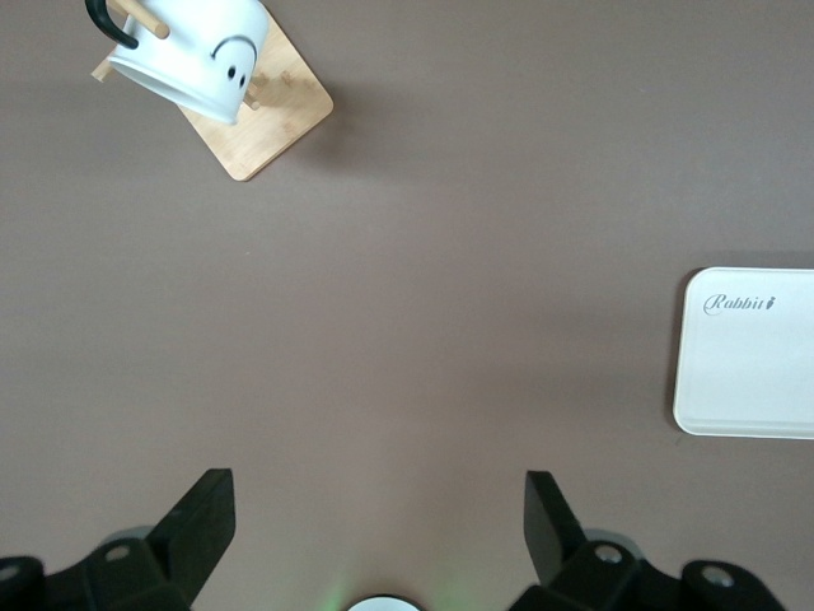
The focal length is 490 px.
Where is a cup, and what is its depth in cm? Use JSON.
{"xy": [199, 66], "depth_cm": 34.5}
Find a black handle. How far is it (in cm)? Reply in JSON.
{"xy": [115, 35], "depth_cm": 32.2}
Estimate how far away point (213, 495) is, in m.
0.134
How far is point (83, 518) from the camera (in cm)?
71.4
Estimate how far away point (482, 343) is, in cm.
64.9
